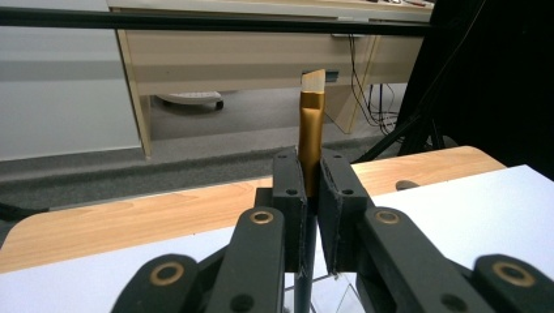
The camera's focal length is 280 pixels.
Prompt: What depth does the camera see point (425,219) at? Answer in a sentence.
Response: It's roughly 38.7 centimeters from the lens.

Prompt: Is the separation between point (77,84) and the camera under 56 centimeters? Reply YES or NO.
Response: NO

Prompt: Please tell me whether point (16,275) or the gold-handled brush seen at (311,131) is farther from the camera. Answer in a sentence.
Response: I think point (16,275).

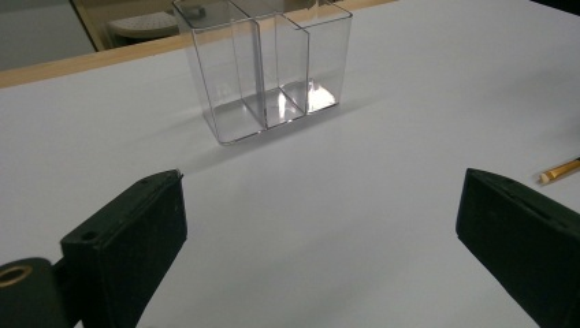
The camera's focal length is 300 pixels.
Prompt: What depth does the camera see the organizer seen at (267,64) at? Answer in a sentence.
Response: It's roughly 22.6 centimeters from the lens.

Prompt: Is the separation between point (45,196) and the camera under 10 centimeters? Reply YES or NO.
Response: NO

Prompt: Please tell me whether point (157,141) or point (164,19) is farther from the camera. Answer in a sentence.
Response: I think point (164,19).

